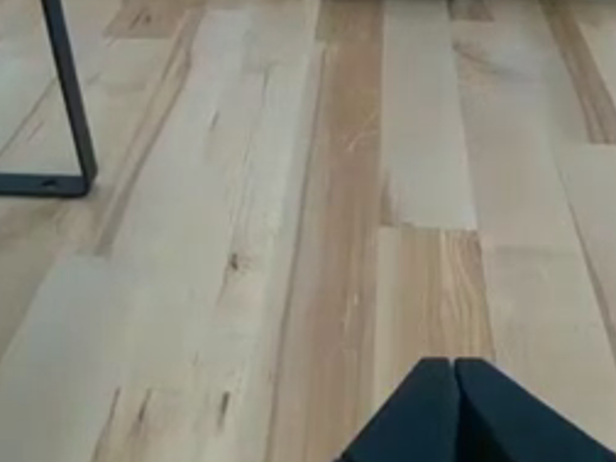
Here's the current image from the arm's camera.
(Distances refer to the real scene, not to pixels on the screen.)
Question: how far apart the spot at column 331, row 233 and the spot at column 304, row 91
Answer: 0.141 m

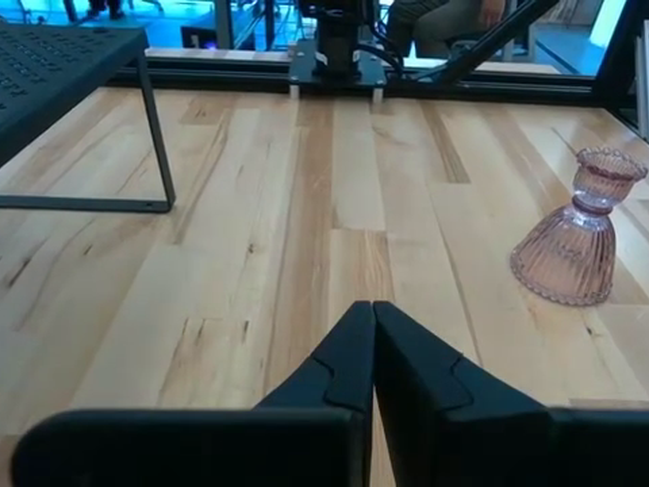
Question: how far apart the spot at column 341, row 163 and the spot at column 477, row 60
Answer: 0.271 m

